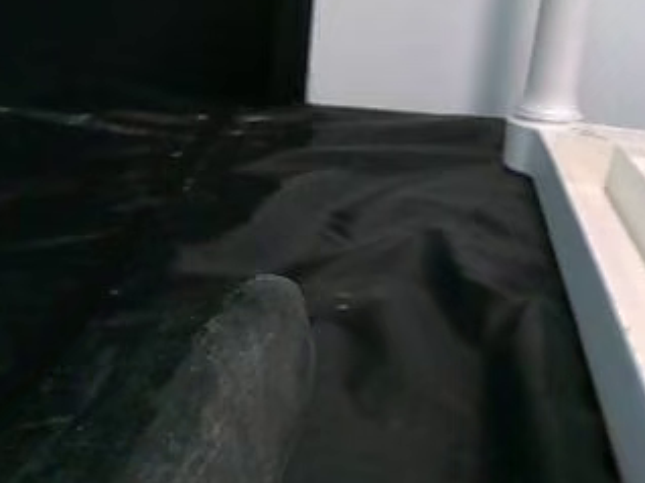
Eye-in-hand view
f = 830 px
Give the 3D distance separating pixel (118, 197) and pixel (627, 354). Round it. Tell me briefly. Between pixel (118, 197) and pixel (627, 354), the distance is 34 centimeters.
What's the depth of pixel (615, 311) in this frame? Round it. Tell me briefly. The camera's distance to pixel (615, 311) comes out to 33 centimeters.
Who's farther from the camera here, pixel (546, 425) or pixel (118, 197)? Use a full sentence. Of the pair pixel (546, 425) and pixel (118, 197), the one farther out is pixel (118, 197).
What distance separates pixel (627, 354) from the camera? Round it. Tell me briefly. Pixel (627, 354) has a depth from the camera of 30 centimeters.
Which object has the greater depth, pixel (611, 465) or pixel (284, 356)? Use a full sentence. Of the two, pixel (611, 465) and pixel (284, 356), the farther is pixel (611, 465).
